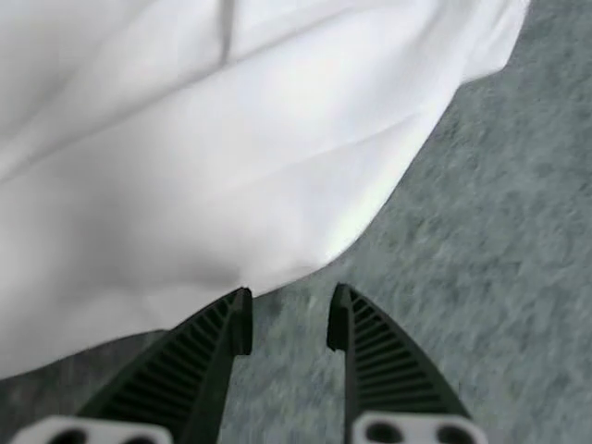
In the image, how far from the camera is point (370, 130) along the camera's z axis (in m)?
0.143

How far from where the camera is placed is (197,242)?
5.52 inches

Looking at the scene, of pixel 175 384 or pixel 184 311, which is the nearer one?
pixel 175 384

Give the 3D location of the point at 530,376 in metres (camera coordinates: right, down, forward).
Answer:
(0.088, 0.058, 0.154)

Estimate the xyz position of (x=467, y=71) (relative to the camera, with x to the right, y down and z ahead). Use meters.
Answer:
(0.072, -0.059, 0.171)

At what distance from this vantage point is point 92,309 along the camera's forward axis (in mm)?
142

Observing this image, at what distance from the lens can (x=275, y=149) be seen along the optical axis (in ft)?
0.462

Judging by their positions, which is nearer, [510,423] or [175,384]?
[175,384]

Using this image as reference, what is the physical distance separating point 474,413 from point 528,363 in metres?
0.027

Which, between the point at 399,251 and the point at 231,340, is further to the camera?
the point at 399,251

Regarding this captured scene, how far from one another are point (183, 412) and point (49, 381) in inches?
4.45

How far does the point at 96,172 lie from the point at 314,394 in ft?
0.364

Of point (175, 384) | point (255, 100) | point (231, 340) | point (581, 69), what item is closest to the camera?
point (175, 384)

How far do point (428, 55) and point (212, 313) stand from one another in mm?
111

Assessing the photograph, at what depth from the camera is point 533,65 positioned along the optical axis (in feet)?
0.573

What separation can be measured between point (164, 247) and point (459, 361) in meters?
0.114

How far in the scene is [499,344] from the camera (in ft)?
0.513

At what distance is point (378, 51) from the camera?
0.143m

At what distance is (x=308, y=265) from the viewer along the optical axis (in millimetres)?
160

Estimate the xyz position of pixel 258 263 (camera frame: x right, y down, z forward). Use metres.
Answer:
(-0.011, 0.017, 0.150)

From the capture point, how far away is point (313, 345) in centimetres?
16.0

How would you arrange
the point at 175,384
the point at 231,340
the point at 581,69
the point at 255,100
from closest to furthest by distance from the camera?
the point at 175,384 → the point at 231,340 → the point at 255,100 → the point at 581,69

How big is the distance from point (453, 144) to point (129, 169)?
0.408 ft
